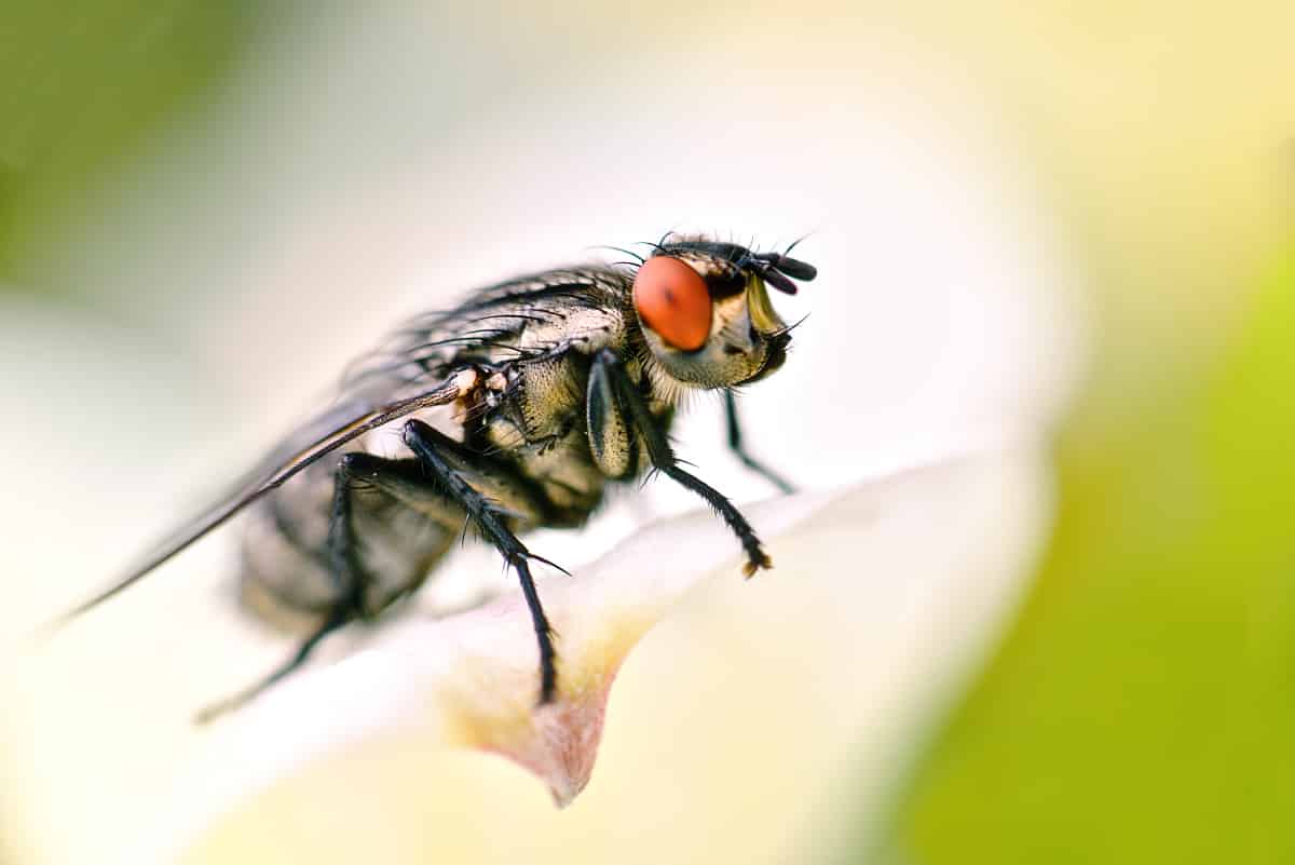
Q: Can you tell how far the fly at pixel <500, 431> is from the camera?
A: 1.2 in
